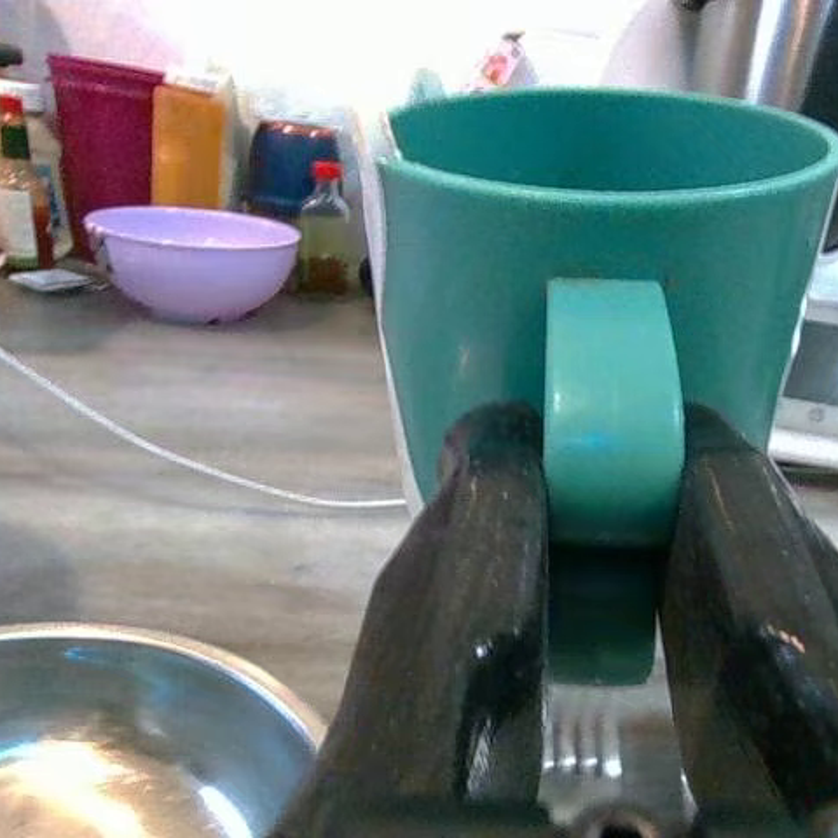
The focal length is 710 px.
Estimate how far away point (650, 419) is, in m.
0.073
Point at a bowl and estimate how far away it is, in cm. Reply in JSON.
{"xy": [198, 266], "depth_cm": 46.8}
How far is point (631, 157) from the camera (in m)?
0.155
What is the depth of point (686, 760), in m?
0.072
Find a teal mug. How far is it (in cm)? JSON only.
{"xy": [597, 252], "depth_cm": 8.9}
